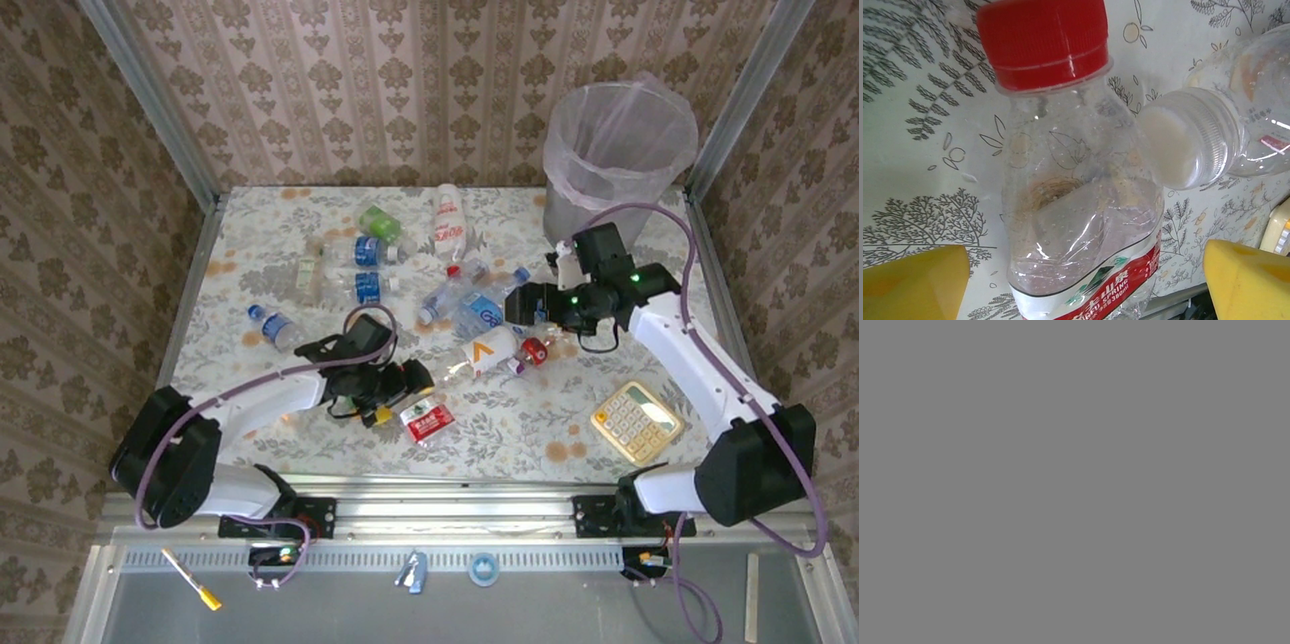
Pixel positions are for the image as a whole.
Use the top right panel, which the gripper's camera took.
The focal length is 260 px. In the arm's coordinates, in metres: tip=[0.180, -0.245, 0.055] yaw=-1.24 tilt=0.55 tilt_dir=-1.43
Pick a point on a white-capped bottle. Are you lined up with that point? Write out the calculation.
White-capped bottle: pixel (1190, 143)
Where the gripper would land: (1083, 255)
Offset right in the image ≈ 0.046 m
Offset up in the image ≈ 0.033 m
Image right, in the arm's axes = (cos(yaw), sin(yaw)) = (cos(-1.24), sin(-1.24)) = (0.325, -0.946)
Image up, in the arm's axes = (-sin(yaw), cos(yaw)) = (0.946, 0.325)
Move = offset right × image right + offset up × image up = 0.046 × (0.325, -0.946) + 0.033 × (0.946, 0.325) = (0.046, -0.033) m
New position = tip + move = (0.180, -0.245) + (0.046, -0.033) = (0.226, -0.278) m
Distance to move = √(0.046² + (-0.033)²) = 0.057 m
Lined up (within 0.02 m)? 0.057 ≥ 0.02, so no
